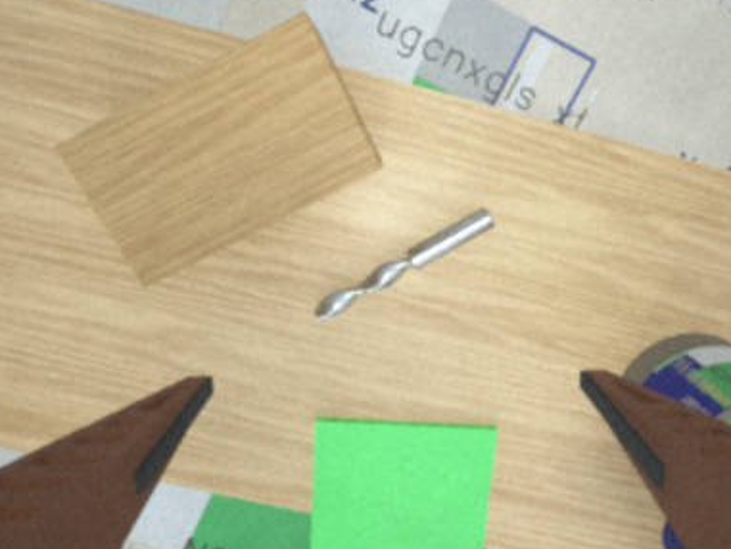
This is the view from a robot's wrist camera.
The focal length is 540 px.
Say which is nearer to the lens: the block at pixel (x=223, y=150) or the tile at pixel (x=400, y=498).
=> The block is the nearer one.
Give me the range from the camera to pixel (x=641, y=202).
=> The depth is 22.3 centimeters.
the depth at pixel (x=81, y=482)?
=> 7.8 centimeters from the camera.
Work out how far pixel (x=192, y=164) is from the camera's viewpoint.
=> I'd estimate 18.0 centimeters.
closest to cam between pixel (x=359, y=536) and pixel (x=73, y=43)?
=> Should be pixel (x=73, y=43).
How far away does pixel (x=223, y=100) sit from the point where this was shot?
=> 17.4 centimeters or so.
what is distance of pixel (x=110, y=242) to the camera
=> That's 23.3 centimeters.
